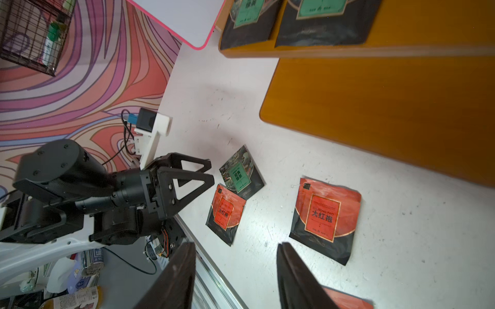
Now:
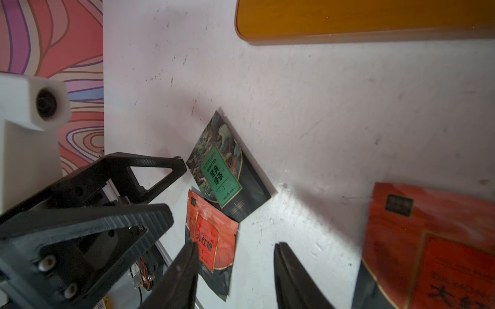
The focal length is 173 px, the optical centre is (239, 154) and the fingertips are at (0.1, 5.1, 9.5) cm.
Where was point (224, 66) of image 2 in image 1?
[250, 127]
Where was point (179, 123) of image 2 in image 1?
[219, 148]
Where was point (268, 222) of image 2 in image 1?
[261, 198]
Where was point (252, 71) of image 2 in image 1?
[263, 132]
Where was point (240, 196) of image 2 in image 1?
[249, 186]
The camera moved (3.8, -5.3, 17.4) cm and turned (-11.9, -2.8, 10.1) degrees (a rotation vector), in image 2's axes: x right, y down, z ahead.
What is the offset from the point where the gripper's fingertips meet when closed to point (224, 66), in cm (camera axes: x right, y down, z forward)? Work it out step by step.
Match in image 1: (250, 127)
Lens distortion: small
With the camera's turn undone = (250, 127) rotated by (11.9, 2.8, -10.1) degrees = (251, 86)
Parallax in x = 251 - 224 = 27 px
Pixels from centre = 251 - 239 = 12 px
Depth = (focal length · move right - pixels from centre · move ahead) / parallax = (173 · 3.8 - 12 · 17.4) / 27 = (657.4 - 208.8) / 27 = 448.6 / 27 = 16.6 cm
Right of the camera ≈ -1.4 cm
Down from the camera ≈ -7.8 cm
From the fingertips = (right, down, depth) - fingertips = (-1.4, -7.8, 16.6) - (0.1, 5.1, 9.5) = (-1.5, -12.9, 7.1) cm
Would the fingertips close on that exact spot? no
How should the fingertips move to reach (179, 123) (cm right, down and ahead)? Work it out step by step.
Match in image 1: (219, 148)
Lens distortion: small
With the camera's turn undone = (219, 148) rotated by (11.9, 2.8, -10.1) degrees = (223, 115)
Parallax in x = 223 - 179 = 44 px
Pixels from centre = 223 - 239 = -16 px
Depth = (focal length · move right - pixels from centre · move ahead) / parallax = (173 · 3.8 - (-16) · 17.4) / 44 = (657.4 - (-278.4)) / 44 = 935.8 / 44 = 21.3 cm
Right of the camera ≈ -7.2 cm
Down from the camera ≈ -3.5 cm
From the fingertips = (right, down, depth) - fingertips = (-7.2, -3.5, 21.3) - (0.1, 5.1, 9.5) = (-7.3, -8.6, 11.8) cm
Would the fingertips close on that exact spot? no
